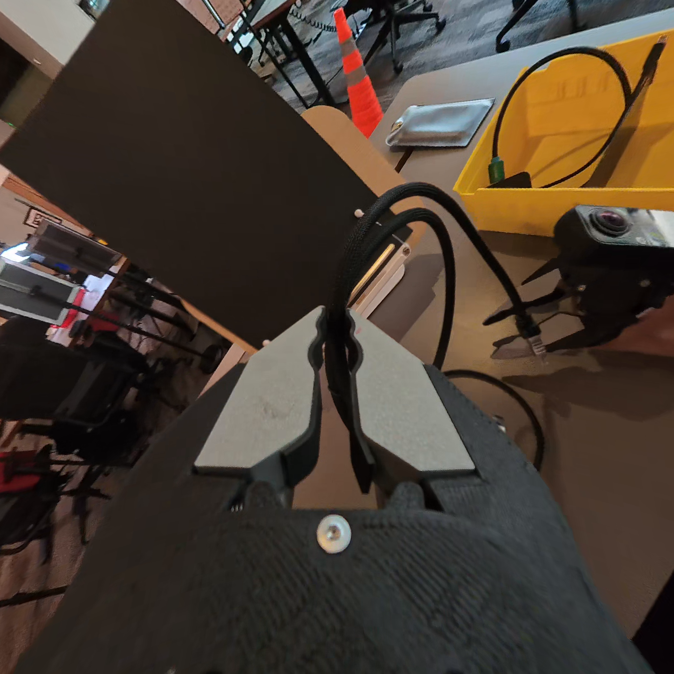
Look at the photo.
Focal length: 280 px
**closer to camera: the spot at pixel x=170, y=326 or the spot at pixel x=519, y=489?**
spot at pixel x=519, y=489

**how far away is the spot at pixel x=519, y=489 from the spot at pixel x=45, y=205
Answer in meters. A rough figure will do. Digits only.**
5.1

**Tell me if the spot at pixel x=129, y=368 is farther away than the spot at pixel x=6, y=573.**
Nope.

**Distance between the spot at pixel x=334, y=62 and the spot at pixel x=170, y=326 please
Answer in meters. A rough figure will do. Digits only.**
3.2

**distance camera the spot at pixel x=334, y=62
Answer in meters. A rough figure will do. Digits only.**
3.0

